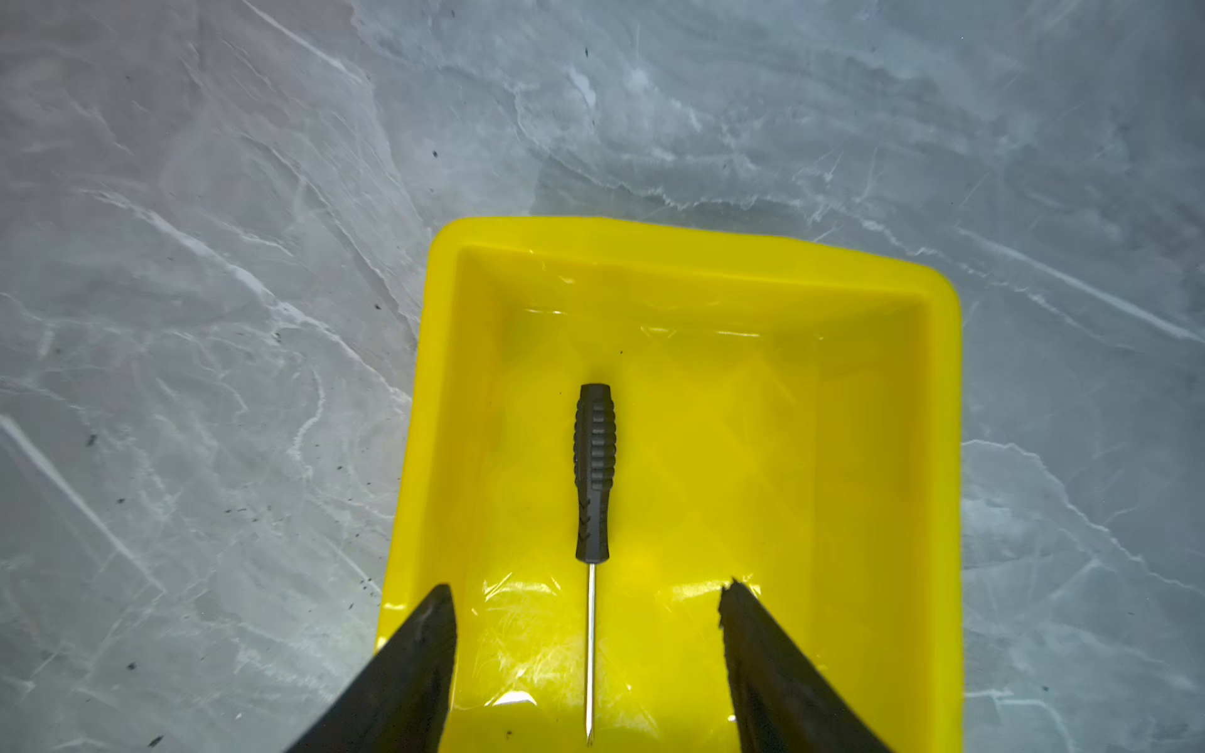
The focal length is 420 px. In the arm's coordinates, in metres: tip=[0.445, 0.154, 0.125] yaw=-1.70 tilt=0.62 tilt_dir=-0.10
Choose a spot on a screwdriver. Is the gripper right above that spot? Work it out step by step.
Screwdriver: at (593, 470)
Spot straight below the gripper: (598, 531)
Gap right in the image ≈ -0.002 m
Gap up in the image ≈ 0.025 m
Image right, in the arm's axes = (cos(yaw), sin(yaw)) = (cos(-1.70), sin(-1.70)) = (-0.129, -0.992)
Image up, in the arm's axes = (-sin(yaw), cos(yaw)) = (0.992, -0.129)
Move = gap right × image right + gap up × image up = -0.002 × (-0.129, -0.992) + 0.025 × (0.992, -0.129) = (0.025, -0.001) m
Target = tip + move = (0.445, 0.154) + (0.025, -0.001) = (0.470, 0.153) m
Distance to move = √(0.025² + (-0.001)²) = 0.025 m
Lined up (within 0.02 m)? 0.025 ≥ 0.02, so no
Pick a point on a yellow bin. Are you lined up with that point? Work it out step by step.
Yellow bin: at (847, 274)
Spot straight below the gripper: (598, 531)
Gap right in the image ≈ 0.084 m
Gap up in the image ≈ 0.089 m
Image right, in the arm's axes = (cos(yaw), sin(yaw)) = (cos(-1.70), sin(-1.70)) = (-0.129, -0.992)
Image up, in the arm's axes = (-sin(yaw), cos(yaw)) = (0.992, -0.129)
Move = gap right × image right + gap up × image up = 0.084 × (-0.129, -0.992) + 0.089 × (0.992, -0.129) = (0.077, -0.095) m
Target = tip + move = (0.445, 0.154) + (0.077, -0.095) = (0.522, 0.059) m
Distance to move = √(0.077² + (-0.095)²) = 0.122 m
Lined up (within 0.02 m)? 0.122 ≥ 0.02, so no
